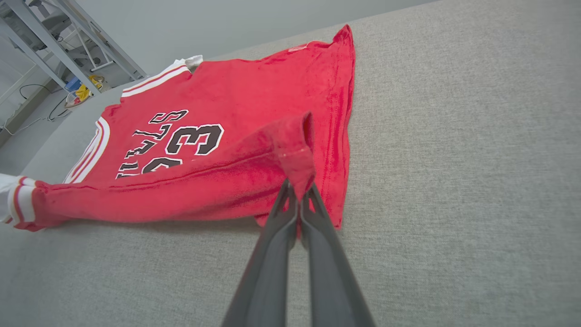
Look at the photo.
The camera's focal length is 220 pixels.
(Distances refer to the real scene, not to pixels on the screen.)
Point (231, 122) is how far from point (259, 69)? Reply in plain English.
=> Roughly 9.7 centimetres in a straight line.
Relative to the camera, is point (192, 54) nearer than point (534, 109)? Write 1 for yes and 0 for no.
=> 0
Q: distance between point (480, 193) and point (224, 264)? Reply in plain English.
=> About 19.7 centimetres apart.
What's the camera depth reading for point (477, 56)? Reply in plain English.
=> The depth is 20.8 centimetres.
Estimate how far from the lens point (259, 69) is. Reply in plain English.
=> Maybe 30.7 centimetres.
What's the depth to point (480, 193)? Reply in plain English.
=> It's 14.7 centimetres away.
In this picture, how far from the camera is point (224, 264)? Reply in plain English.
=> Around 18.4 centimetres.
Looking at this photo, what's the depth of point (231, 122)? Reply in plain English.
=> Approximately 26.1 centimetres.
